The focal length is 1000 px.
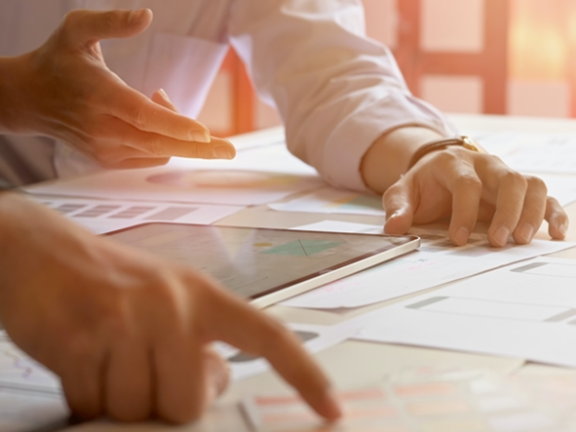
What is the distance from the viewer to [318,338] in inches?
24.8

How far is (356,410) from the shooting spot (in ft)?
1.67

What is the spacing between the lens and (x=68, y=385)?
19.0 inches

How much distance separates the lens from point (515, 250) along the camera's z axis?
0.89 metres

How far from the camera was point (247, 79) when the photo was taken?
4450mm

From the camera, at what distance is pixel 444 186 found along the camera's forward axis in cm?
103

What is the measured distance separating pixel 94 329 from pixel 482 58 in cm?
371

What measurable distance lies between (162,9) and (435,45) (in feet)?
8.84

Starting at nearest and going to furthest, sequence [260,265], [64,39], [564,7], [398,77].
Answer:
[260,265], [64,39], [398,77], [564,7]

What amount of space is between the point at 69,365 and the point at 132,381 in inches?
1.2

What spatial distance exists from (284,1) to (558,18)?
8.72 feet

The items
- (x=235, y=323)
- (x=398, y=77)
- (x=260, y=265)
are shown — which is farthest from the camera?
(x=398, y=77)

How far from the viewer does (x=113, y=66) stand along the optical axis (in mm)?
1549

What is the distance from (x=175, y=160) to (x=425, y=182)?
60cm

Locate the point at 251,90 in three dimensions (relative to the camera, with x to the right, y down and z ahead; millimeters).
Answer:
(-155, -545, 4351)

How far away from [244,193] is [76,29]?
1.06 feet

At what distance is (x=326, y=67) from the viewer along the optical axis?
1.41 metres

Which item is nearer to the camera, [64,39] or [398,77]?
[64,39]

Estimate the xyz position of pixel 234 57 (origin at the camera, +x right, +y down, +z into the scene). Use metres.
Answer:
(-0.23, -0.70, 4.42)

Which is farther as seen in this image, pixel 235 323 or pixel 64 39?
pixel 64 39

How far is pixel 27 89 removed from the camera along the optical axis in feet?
3.62

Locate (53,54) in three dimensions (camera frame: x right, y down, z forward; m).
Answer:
(-0.24, -0.17, 1.05)

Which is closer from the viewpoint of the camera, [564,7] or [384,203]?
[384,203]
